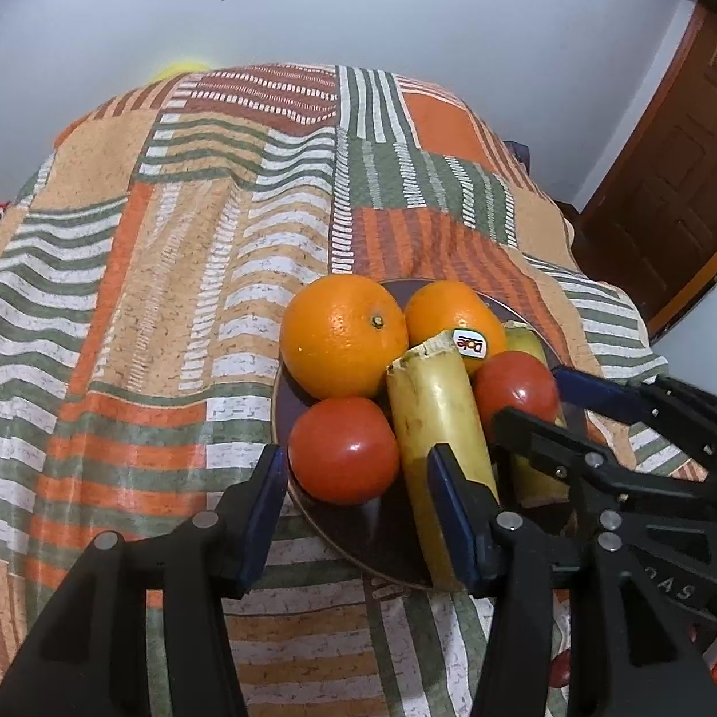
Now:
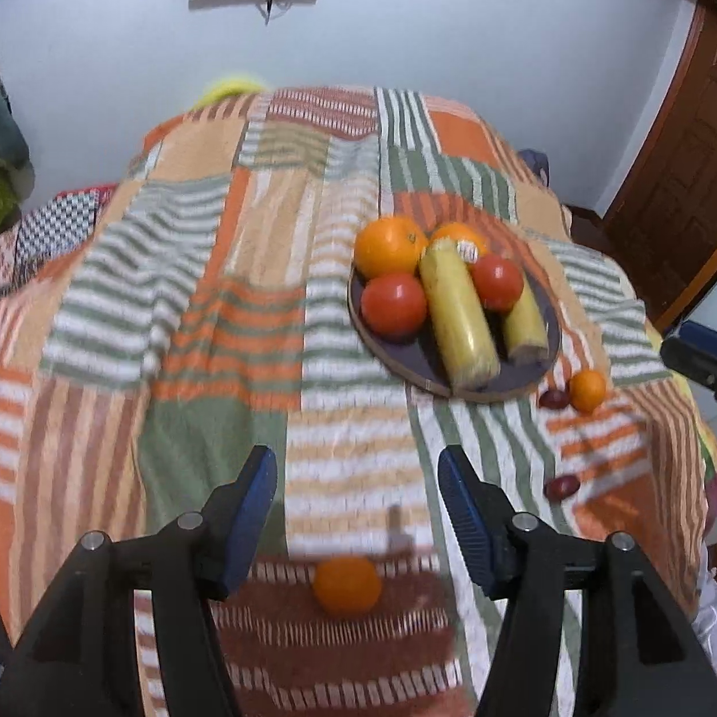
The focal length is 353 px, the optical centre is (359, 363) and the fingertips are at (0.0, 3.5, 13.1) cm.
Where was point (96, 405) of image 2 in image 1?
out of view
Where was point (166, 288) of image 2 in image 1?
[26, 399]
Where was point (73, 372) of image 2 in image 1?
out of view
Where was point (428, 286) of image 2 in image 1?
[404, 430]
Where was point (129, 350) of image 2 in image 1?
out of view
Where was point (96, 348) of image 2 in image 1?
out of view
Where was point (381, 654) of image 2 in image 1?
out of view
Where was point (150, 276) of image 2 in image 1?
[9, 377]
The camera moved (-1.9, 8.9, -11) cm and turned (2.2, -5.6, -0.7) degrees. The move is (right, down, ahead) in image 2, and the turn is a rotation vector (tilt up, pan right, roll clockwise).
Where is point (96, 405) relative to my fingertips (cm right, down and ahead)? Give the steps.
In image 1: out of view, so can't triangulate
Depth ≈ 20.1 cm
Right of the camera ≈ -19.0 cm
Down from the camera ≈ 3.0 cm
From the fingertips = (right, down, depth) − fingertips = (-19.0, 3.0, 20.1) − (0.0, 3.5, 13.1) = (-19.0, -0.5, 7.0) cm
Between the fingers? no
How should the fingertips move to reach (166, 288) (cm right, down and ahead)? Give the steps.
In image 1: (26, 399)
Lens distortion: too large to triangulate
Depth ≈ 25.8 cm
Right of the camera ≈ -16.1 cm
Down from the camera ≈ -6.3 cm
From the fingertips = (right, down, depth) − fingertips = (-16.1, -6.3, 25.8) − (0.0, 3.5, 13.1) = (-16.1, -9.8, 12.7) cm
Between the fingers? no
